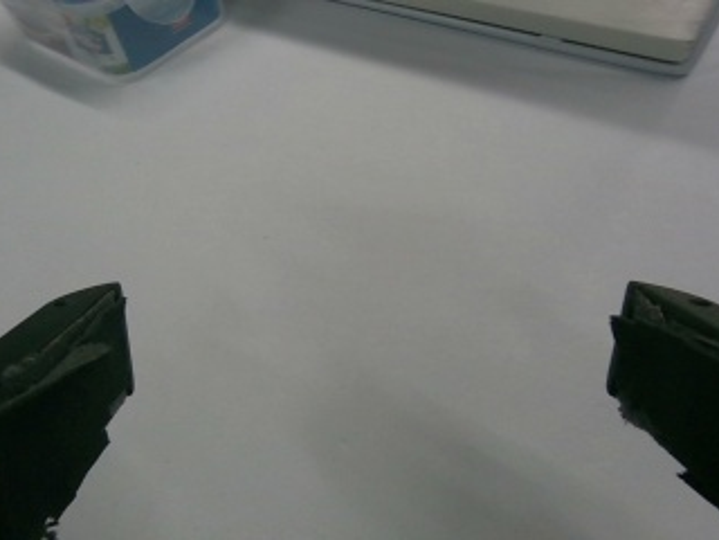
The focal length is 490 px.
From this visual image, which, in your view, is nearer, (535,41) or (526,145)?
(526,145)

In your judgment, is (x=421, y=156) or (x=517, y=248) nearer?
(x=517, y=248)

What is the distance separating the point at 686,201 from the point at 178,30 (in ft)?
0.814

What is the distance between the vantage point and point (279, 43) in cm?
26.4

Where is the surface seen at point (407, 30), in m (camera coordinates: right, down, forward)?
(0.025, -0.128, 0.263)

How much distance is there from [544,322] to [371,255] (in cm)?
6.0

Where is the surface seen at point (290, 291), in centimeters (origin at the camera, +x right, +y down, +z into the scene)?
(-2.4, 0.7, 16.6)

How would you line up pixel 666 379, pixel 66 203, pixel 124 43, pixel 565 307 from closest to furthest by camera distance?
pixel 666 379 < pixel 565 307 < pixel 66 203 < pixel 124 43

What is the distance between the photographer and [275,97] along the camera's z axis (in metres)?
0.234

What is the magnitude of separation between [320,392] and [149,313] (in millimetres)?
66

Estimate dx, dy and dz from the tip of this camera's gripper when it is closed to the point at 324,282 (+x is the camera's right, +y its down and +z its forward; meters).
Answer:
(-0.013, -0.002, 0.055)

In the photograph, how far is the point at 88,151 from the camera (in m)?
0.217

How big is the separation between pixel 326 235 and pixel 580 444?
0.103m

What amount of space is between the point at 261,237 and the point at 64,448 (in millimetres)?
123

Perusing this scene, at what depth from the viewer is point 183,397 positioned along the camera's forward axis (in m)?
0.145

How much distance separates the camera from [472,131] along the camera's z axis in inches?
8.29

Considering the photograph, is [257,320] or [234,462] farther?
[257,320]

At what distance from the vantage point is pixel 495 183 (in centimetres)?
19.2

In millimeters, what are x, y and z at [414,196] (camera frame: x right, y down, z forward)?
(21, -28, 190)

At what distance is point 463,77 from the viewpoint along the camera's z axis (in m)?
0.234

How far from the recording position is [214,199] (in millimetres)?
195

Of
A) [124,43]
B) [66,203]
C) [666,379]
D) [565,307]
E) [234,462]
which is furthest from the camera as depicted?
[124,43]

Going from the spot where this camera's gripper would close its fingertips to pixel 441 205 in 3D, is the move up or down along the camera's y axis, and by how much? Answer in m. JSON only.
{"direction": "up", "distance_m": 0.031}

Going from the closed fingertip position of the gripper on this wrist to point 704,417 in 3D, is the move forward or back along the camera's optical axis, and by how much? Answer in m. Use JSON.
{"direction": "back", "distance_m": 0.039}

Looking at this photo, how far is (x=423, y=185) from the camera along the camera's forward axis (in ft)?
0.633

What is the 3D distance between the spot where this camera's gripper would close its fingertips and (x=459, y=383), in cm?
5.0

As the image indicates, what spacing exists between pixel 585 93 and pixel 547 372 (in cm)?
13.8
